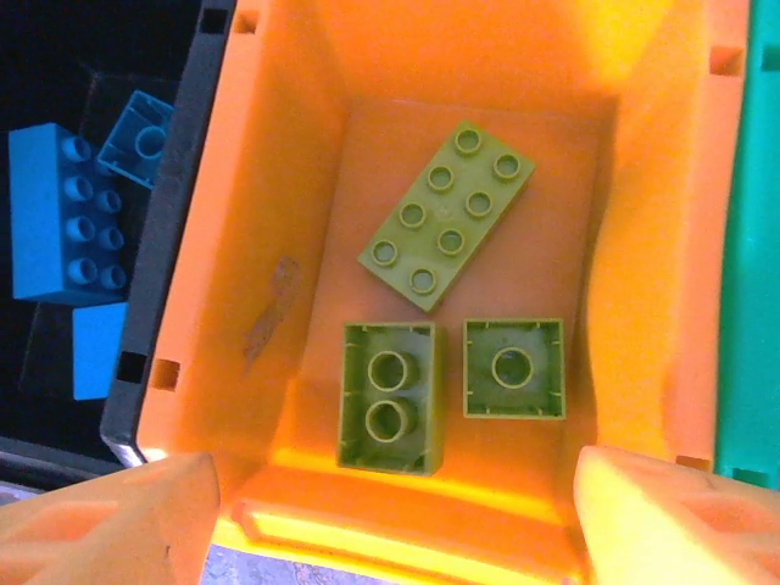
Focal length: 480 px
If a box is put right beside the blue brick near column 66, row 238 on its left-hand side in the picture, is it horizontally closer to the small yellow-green studded plastic brick near column 461, row 194 than the blue brick near column 66, row 238 is?
Answer: no
If a tool sweeps the blue brick near column 66, row 238 rightward in the camera image, does the blue brick near column 66, row 238 get closer to the lime-green brick near column 391, row 419?
Answer: yes
